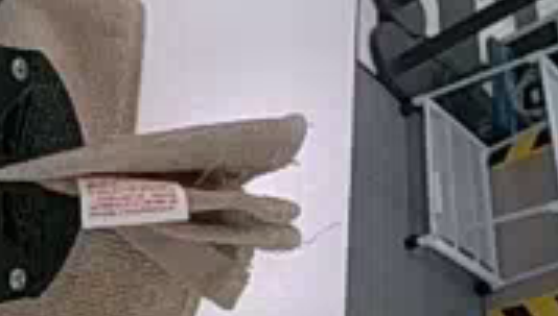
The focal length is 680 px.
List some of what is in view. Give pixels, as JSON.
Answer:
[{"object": "white label", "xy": [133, 204]}]

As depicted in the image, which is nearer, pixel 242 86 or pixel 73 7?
pixel 73 7

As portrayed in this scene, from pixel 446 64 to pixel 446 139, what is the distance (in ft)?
1.420

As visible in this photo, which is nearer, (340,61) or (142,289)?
(142,289)

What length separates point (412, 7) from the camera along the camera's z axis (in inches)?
101.20

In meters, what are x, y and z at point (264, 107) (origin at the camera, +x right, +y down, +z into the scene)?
(-0.009, -0.033, 0.458)

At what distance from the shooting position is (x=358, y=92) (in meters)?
2.156

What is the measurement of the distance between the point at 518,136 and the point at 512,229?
1.253 ft

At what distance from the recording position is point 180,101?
0.404 meters

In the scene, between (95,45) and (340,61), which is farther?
(340,61)

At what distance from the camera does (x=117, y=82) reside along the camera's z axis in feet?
1.168

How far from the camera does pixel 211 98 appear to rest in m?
0.425

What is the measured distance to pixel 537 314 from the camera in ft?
6.842

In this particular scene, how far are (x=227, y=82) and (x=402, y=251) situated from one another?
166.7 cm

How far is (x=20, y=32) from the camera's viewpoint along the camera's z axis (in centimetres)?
33.1

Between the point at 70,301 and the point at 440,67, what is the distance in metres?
2.400

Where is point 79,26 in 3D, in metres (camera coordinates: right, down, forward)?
(-0.101, -0.067, 0.353)

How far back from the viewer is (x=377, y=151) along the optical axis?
2126mm
